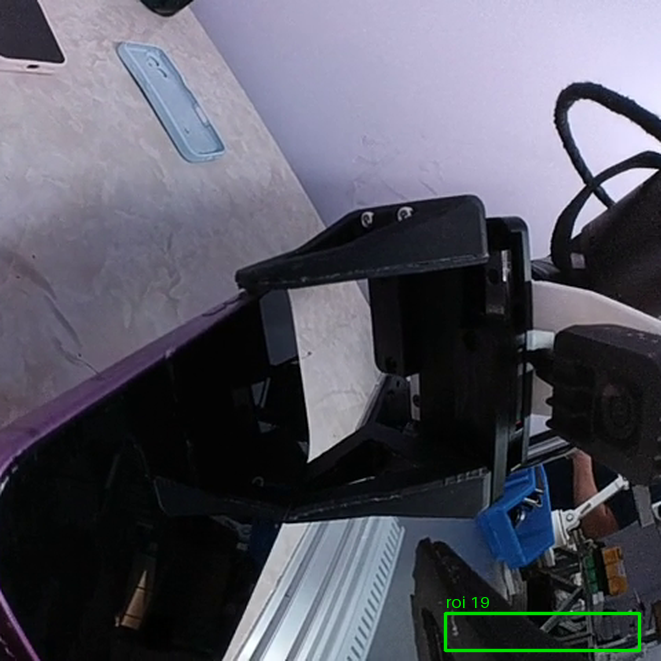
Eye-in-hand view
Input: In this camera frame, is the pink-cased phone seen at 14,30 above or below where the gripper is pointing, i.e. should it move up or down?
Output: up
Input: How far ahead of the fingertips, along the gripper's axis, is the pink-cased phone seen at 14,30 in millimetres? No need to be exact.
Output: 295
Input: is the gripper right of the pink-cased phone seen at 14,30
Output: Yes
